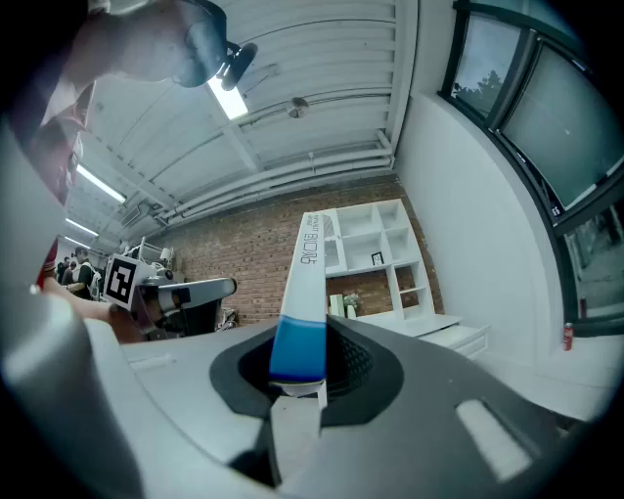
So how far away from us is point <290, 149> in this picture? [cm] 176.8 cm.
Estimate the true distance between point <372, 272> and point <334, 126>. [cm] 180.7 cm.
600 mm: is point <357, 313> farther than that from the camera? Yes.
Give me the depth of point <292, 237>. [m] 1.826 m.
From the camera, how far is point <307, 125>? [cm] 146.5 cm.
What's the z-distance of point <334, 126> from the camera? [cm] 149.6 cm.
